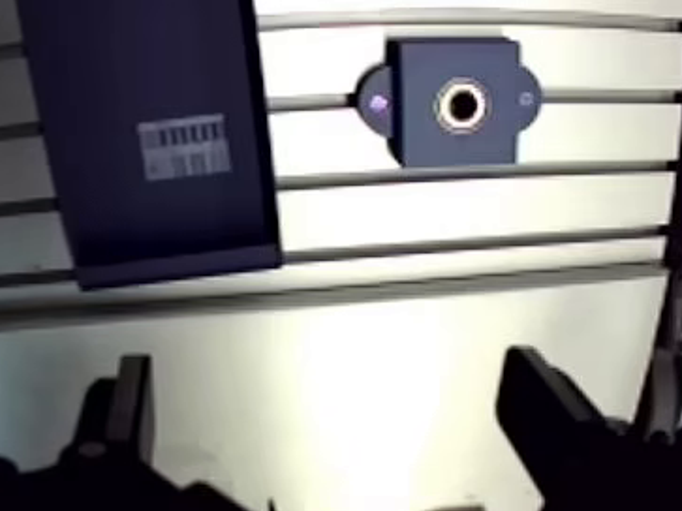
Q: distance camera the flat black tray seen at x=141, y=102
Use a full sentence.
A: By my estimate, the flat black tray seen at x=141, y=102 is 0.400 m from the camera.
Q: What's the z-distance of the housing seen at x=457, y=102 from the camera? Use a full sentence.
A: The housing seen at x=457, y=102 lies at roughly 0.418 m from the camera.
Q: What is the distance between the camera and point x=194, y=100? Use a full sentence.
A: Point x=194, y=100 is at a depth of 0.404 m.
Q: Taking depth into account, what's the distance between the housing seen at x=457, y=102 and point x=335, y=160? Use a full sentence.
A: From the housing seen at x=457, y=102 to point x=335, y=160 it is 0.083 m.
Q: Range to point x=442, y=252? Use a full sentence.
A: In camera coordinates, point x=442, y=252 has a depth of 0.481 m.
Q: How far is point x=380, y=123 from where the picture was taken? Use a full sentence.
A: From where the picture was taken, point x=380, y=123 is about 0.426 m away.
Q: Which sits closer to the camera, point x=493, y=177 or point x=55, y=166, in this frame? Use a full sentence.
A: Of point x=493, y=177 and point x=55, y=166, the camera is closer to point x=55, y=166.
